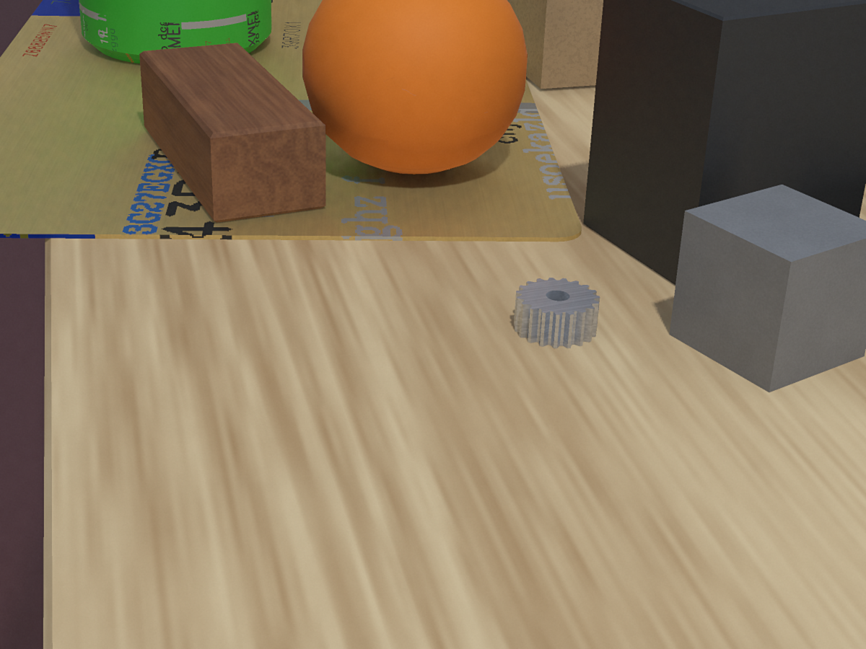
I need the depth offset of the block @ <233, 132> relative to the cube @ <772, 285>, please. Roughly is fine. Approximately 0.08 metres.
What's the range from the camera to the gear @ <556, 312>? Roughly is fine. Approximately 0.40 metres.
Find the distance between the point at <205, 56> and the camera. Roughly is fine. Approximately 0.53 metres.
